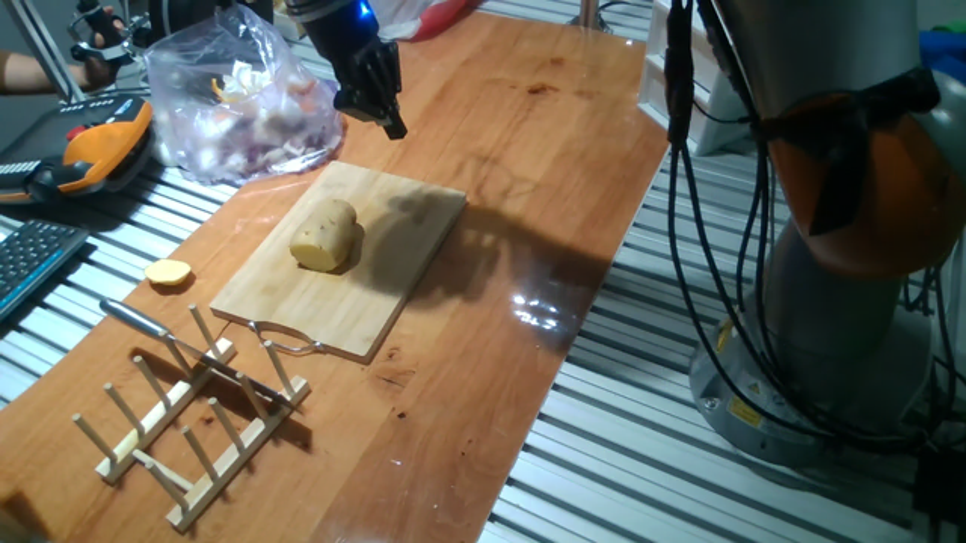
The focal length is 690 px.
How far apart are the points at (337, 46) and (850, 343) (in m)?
0.587
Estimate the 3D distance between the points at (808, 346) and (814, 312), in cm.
3.2
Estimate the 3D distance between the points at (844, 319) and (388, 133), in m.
0.528
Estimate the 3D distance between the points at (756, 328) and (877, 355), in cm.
10.8
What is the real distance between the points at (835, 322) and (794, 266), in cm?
6.4
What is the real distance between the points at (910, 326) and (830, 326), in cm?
7.9
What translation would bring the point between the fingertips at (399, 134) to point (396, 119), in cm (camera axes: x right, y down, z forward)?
-0.2, -1.6, -1.2
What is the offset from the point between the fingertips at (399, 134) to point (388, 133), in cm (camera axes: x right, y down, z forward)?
-1.0, 0.2, -1.8
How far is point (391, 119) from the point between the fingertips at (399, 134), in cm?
3.2
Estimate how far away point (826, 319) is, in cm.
65.1
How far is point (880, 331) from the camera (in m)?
0.644
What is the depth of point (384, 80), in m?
0.799
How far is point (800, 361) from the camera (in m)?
0.667
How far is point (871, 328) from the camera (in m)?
0.643
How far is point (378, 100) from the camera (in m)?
0.791
